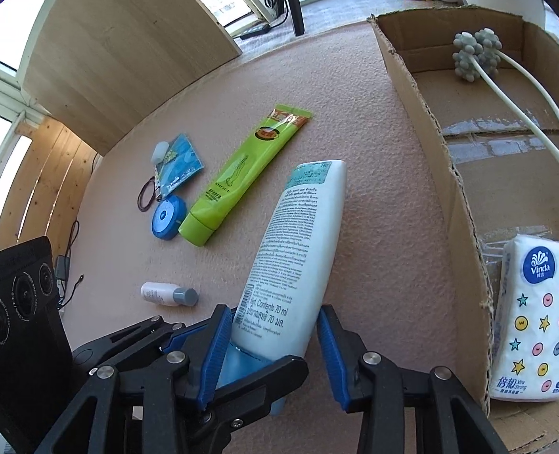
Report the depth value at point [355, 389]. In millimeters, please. approx. 63mm
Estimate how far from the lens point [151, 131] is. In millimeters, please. approx. 405mm
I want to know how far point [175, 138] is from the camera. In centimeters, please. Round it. approx. 31cm
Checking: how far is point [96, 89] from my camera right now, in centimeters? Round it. approx. 38cm
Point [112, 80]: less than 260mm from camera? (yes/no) no
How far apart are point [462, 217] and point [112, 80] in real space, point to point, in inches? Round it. approx. 24in
